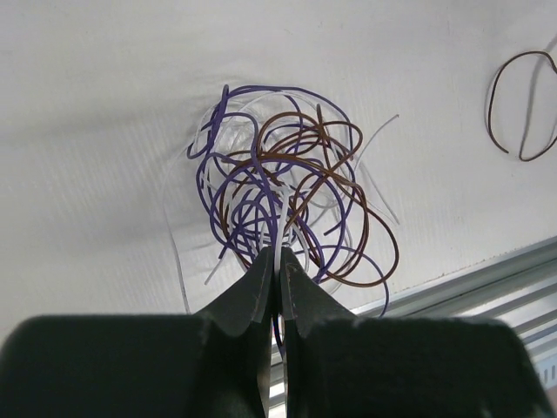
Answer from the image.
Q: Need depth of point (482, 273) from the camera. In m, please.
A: 0.299
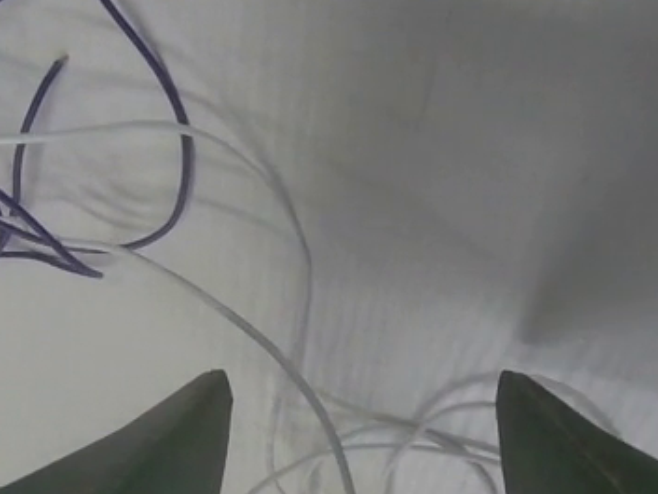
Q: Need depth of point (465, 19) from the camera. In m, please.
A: 0.131
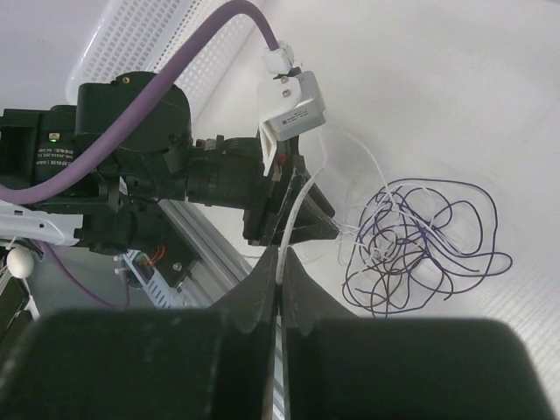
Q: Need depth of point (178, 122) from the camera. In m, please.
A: 0.230
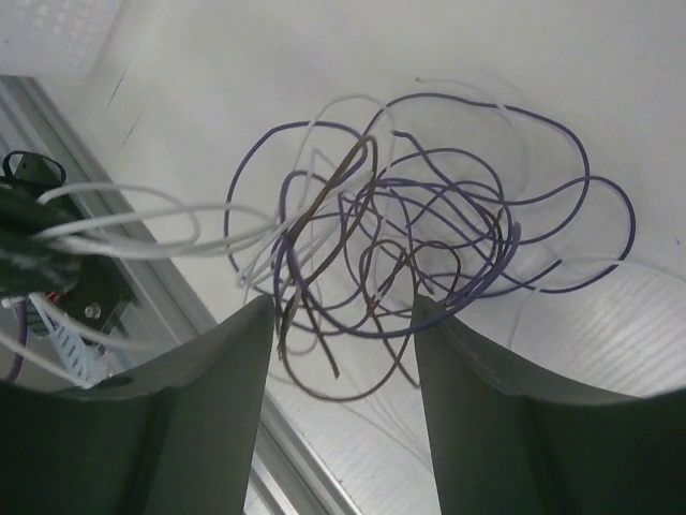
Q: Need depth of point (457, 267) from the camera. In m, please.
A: 0.238
